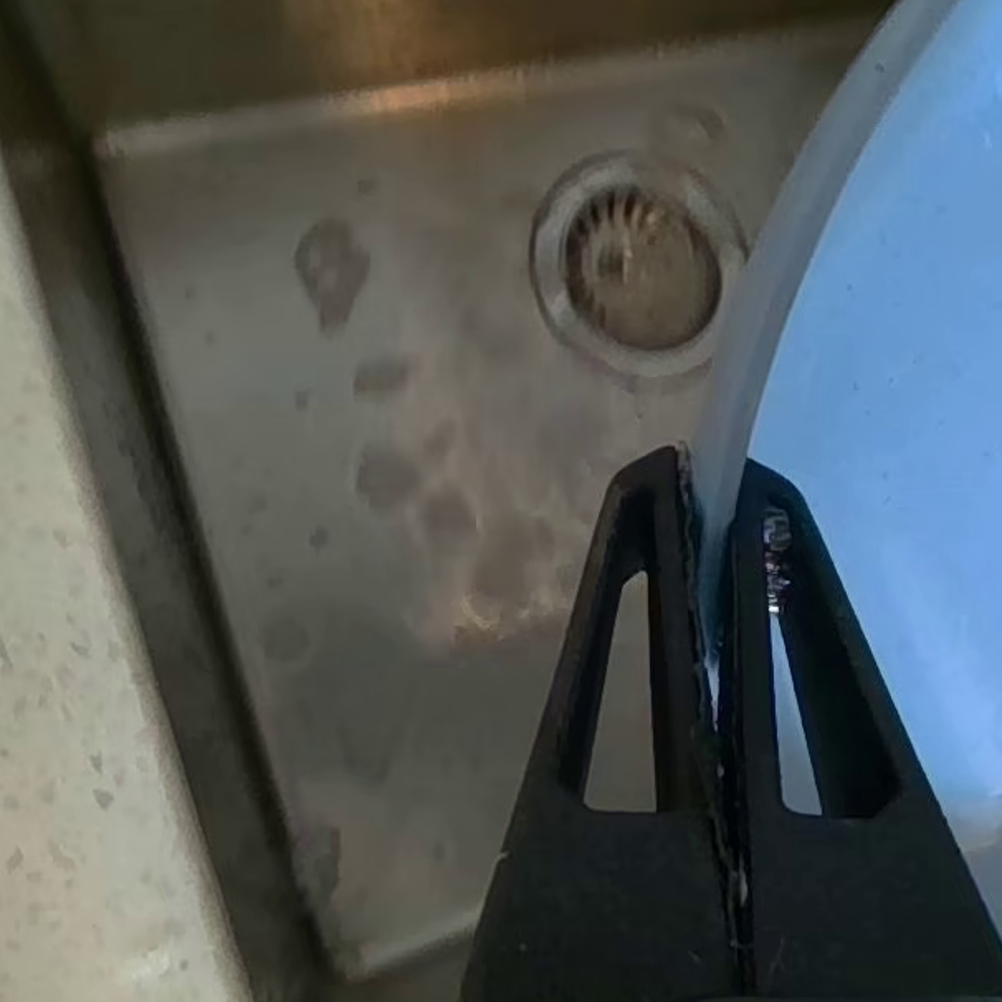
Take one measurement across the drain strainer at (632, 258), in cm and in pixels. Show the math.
Physical size ≈ 11.0 cm
Opposite edges: (599, 360), (665, 162)
Size in pixels = sqrt((665 - 599)^2 + (360 - 162)^2) = 209 px
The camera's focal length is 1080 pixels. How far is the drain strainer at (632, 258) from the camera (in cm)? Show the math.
Depth = focal length * physical size / size in pixels = 1080 * 11.0 / 209 = 56.8 cm
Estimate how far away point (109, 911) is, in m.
0.229
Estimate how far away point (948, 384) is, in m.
0.167
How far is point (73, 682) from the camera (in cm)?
23.2
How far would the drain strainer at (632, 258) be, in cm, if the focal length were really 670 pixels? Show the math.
Depth = focal length * physical size / size in pixels = 670 * 11.0 / 209 = 35.3 cm
